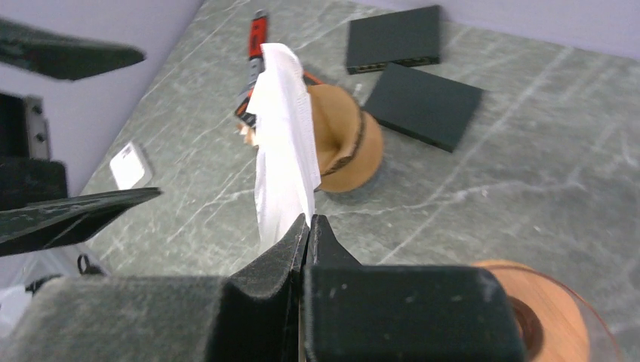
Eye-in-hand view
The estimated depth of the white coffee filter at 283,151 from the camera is 13 cm.
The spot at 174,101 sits 74 cm from the camera.
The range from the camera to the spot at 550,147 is 45 cm.
